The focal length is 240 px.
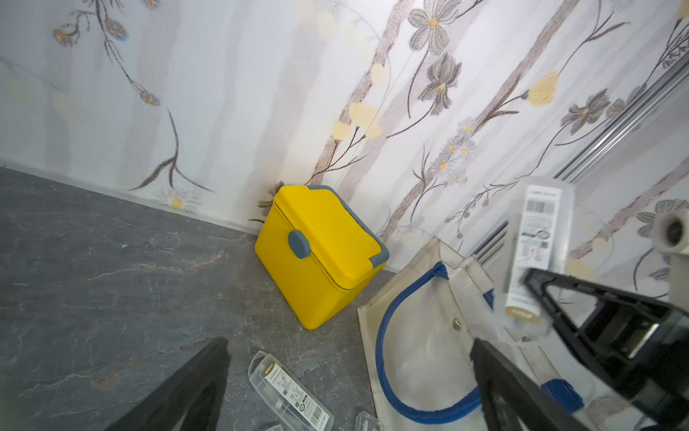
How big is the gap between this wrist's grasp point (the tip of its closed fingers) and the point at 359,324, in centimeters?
43.8

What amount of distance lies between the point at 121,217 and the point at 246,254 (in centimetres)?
19.7

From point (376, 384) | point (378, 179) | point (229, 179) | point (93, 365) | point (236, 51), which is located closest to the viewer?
point (93, 365)

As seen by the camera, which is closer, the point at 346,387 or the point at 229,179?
the point at 346,387

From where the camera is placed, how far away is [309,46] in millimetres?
394

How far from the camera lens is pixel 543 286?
19.5 cm

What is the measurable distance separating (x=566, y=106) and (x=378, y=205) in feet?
1.647

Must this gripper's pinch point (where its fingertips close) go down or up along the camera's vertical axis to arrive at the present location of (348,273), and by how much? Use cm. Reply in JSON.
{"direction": "down", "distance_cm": 3.4}

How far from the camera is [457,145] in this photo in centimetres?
58.3

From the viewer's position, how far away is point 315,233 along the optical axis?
0.386 m

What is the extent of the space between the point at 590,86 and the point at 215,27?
79.1 centimetres

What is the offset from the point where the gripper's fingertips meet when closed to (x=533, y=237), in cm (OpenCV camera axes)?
(15.3, -3.1, 10.8)

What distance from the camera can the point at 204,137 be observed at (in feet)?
1.415

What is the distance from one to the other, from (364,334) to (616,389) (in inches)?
14.61

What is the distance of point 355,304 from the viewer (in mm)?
538

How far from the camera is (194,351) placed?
12.43 inches

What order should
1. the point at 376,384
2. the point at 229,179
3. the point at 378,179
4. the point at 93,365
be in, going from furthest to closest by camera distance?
1. the point at 378,179
2. the point at 229,179
3. the point at 376,384
4. the point at 93,365

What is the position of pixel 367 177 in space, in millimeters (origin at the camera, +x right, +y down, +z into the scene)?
(40, -78, 572)

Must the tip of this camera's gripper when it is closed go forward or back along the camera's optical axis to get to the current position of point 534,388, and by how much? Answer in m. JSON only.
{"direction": "back", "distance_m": 0.028}

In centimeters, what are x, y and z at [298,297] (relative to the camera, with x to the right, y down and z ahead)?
(-8.9, 13.7, 41.7)

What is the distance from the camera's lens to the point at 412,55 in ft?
1.459

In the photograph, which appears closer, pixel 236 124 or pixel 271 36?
pixel 271 36

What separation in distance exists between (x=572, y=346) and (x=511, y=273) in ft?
0.203

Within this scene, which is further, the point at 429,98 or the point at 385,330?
the point at 429,98

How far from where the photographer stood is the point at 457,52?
18.07 inches

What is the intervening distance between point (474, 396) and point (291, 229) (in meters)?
0.318

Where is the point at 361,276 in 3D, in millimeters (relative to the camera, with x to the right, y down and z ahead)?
(18, 94, 381)
